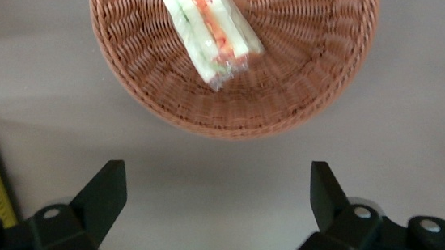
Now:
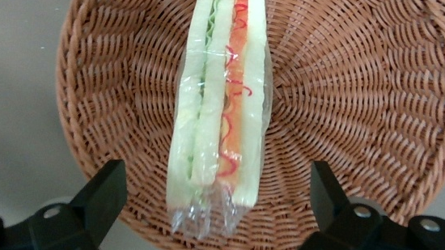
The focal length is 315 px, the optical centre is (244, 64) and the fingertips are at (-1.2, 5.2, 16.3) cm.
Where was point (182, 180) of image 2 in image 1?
[203, 64]
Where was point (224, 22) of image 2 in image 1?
out of view
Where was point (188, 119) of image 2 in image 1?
[189, 37]
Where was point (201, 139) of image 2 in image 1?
[201, 40]
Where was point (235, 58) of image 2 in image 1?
out of view
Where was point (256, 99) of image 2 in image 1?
[216, 2]
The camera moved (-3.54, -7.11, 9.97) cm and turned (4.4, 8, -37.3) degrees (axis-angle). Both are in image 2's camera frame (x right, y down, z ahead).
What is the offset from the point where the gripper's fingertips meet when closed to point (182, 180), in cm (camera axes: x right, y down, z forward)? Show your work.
In image 1: (203, 64)
Lens distortion: small
Without the rotation = (203, 64) rotated by (-4.4, -8, 37.3) degrees = (161, 47)
Shift in y = 47 − 180 = -133 px
Pixels from centre = 47 − 64 = -17 px
Depth = (focal length × move down − pixels from centre × move ahead) / shift = (315 × (-7.11) − (-17) × 9.97) / (-133) = (-2239.65 − (-169.49)) / (-133) = -2070.16 / (-133) = 15.6 cm
Right of the camera = (x − centre x) × depth / focal length = (182 − 244) × 15.6 / 315 = -3.1 cm
Down from the camera = (y − centre y) × depth / focal length = (180 − 64) × 15.6 / 315 = 5.7 cm
Offset = (right, down, depth) − fingertips = (-3.1, 5.7, 15.6) − (-1.2, 5.2, 16.3) = (-1.9, 0.5, -0.7) cm
Would the fingertips close on that exact spot? yes
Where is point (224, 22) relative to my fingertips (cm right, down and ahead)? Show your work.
In image 1: out of view, so can't triangulate
Estimated depth ≈ 20.4 cm
Right of the camera = (x − centre x) × depth / focal length = (224 − 244) × 20.4 / 315 = -1.3 cm
Down from the camera = (y − centre y) × depth / focal length = (22 − 64) × 20.4 / 315 = -2.7 cm
Offset = (right, down, depth) − fingertips = (-1.3, -2.7, 20.4) − (-1.2, 5.2, 16.3) = (-0.1, -7.9, 4.1) cm
Would the fingertips close on that exact spot? no
